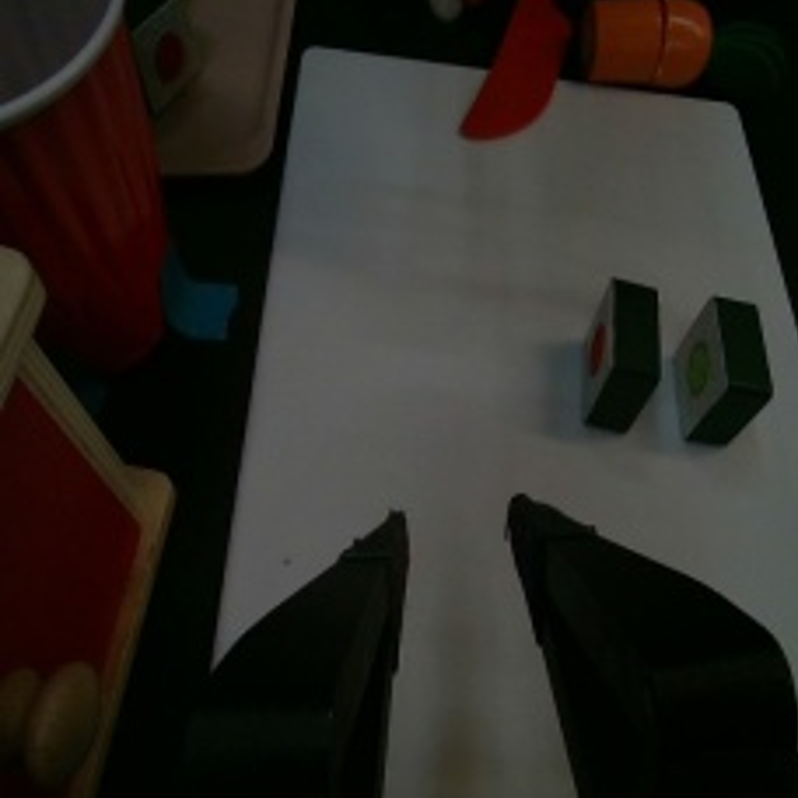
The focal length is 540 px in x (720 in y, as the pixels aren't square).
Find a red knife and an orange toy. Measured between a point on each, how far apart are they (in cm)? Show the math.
Red knife: pixel (516, 71), depth ≈ 32.8 cm
Orange toy: pixel (645, 36), depth ≈ 31.7 cm
Gap in the image plane ≈ 7.6 cm
Depth gap = 32.8 − 31.7 = 1.1 cm
Straight-line distance = √(gap in the image plane² + depth gap²) = √(7.6² + 1.1²) = 7.7 cm
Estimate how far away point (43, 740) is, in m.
0.135
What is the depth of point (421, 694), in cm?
19.8
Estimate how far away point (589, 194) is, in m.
0.301
